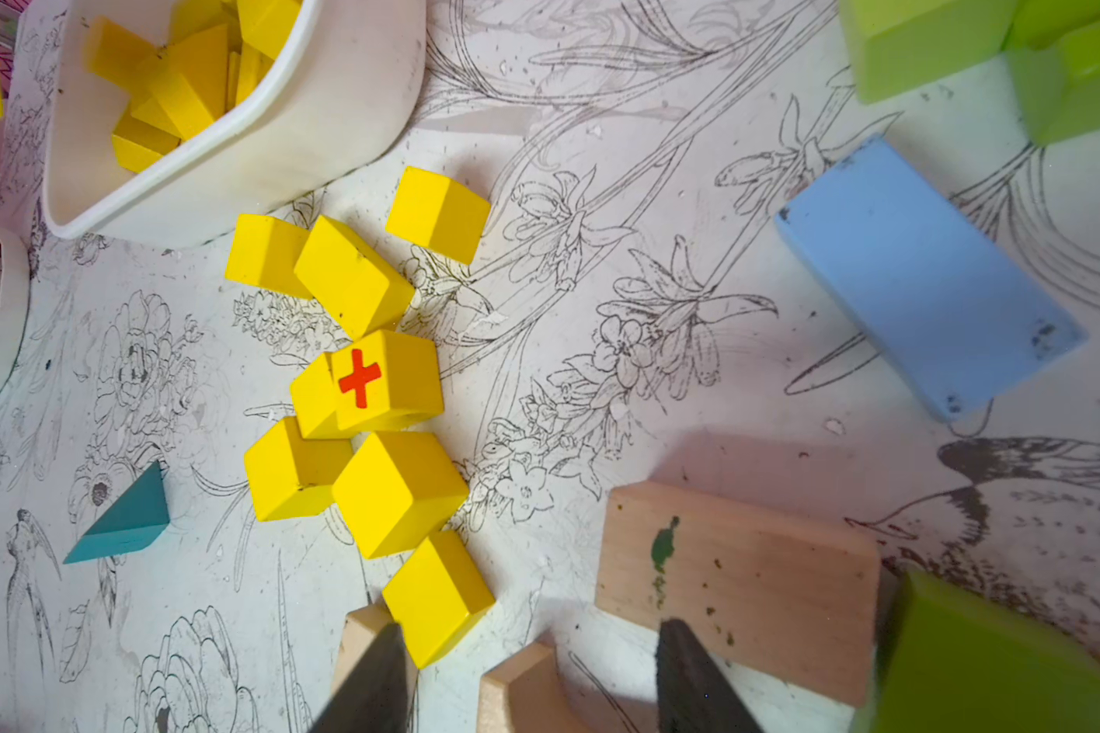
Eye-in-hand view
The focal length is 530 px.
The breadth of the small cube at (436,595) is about 1.4 in.
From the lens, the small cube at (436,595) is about 7.1 in away.
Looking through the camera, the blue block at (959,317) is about 4.5 in away.
